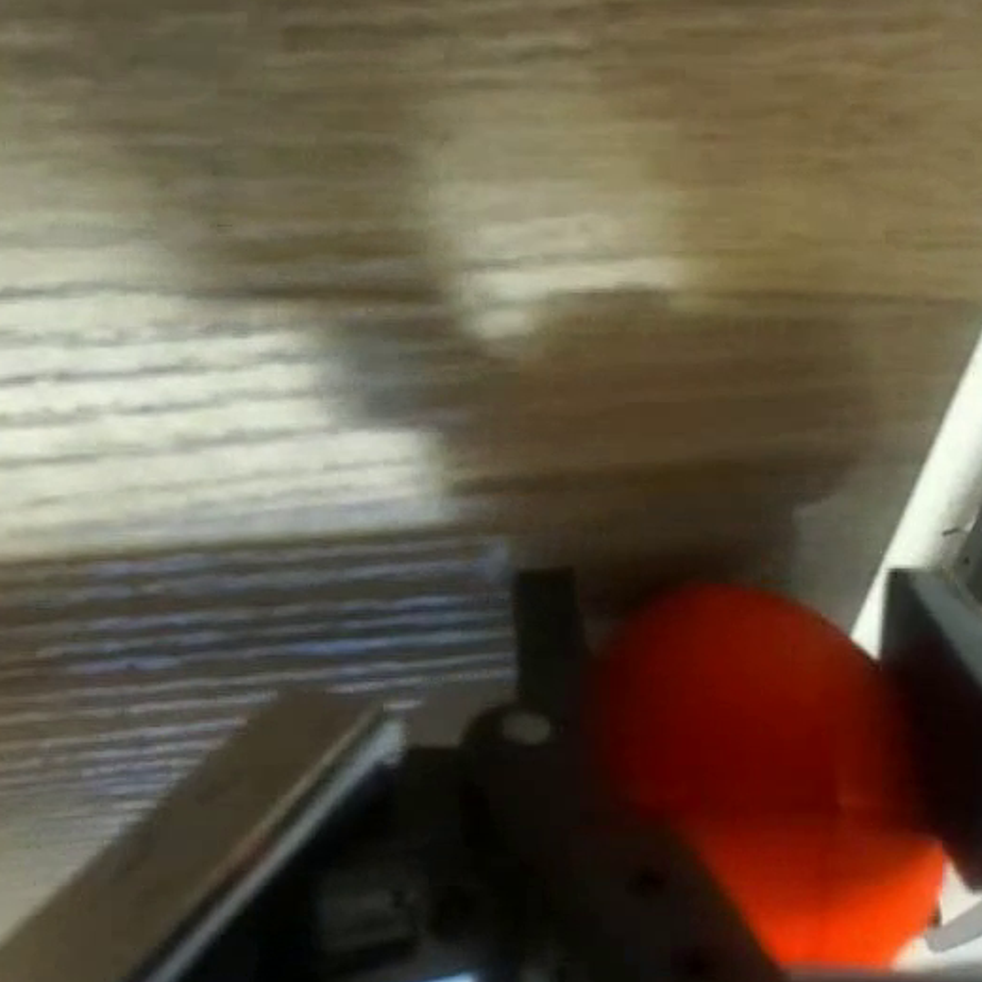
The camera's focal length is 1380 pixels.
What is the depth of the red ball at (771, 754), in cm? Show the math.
Actual size ≈ 4.8 cm
Endpoints: (638, 610), (929, 925)
Size in pixels = √((929 - 638)² + (925 - 610)²) = 429 px
Distance from the camera = focal length × actual size / size in pixels = 1380 × 4.8 / 429 = 15.4 cm
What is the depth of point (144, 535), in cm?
15.3
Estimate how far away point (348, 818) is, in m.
0.114
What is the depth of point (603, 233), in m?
0.136
